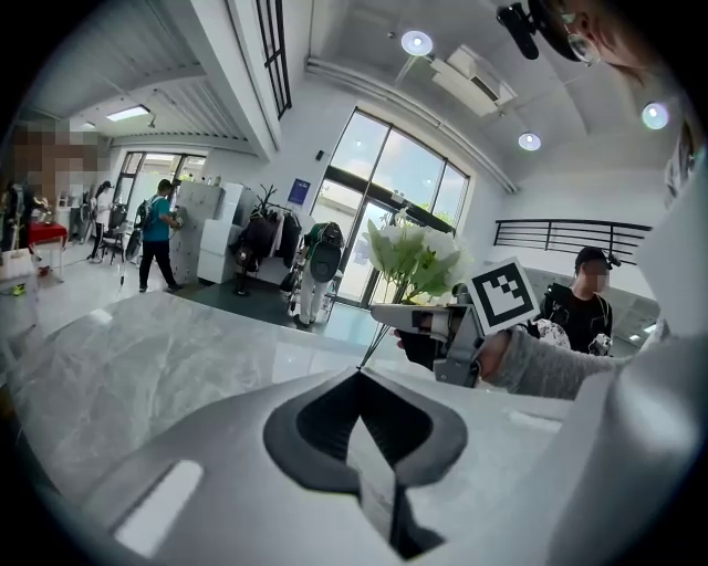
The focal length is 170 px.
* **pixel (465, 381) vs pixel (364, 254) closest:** pixel (465, 381)
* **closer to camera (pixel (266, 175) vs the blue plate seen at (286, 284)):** No blue plate in view.
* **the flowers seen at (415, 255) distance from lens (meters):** 0.2
